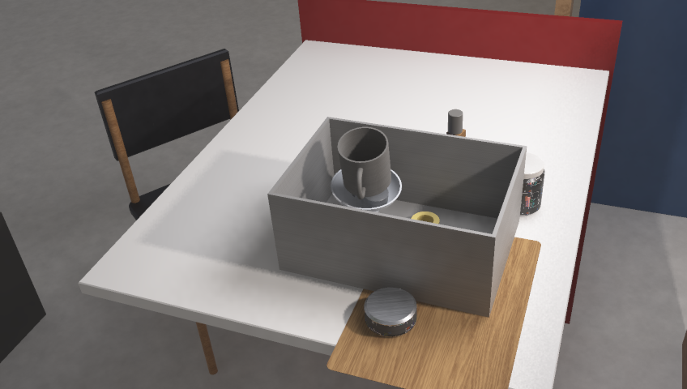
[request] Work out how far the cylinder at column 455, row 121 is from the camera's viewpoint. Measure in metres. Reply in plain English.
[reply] Seen from the camera, the cylinder at column 455, row 121 lies at a depth of 1.35 metres.
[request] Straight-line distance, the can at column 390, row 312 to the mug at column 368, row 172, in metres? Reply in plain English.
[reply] Measured point to point, the can at column 390, row 312 and the mug at column 368, row 172 are 0.25 metres apart.
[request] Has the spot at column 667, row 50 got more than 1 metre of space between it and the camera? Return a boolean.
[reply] True
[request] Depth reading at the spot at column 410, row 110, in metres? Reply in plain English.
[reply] Seen from the camera, the spot at column 410, row 110 lies at a depth of 1.72 metres.
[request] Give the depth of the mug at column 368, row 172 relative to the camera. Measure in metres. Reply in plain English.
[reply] The mug at column 368, row 172 sits 1.24 metres from the camera.
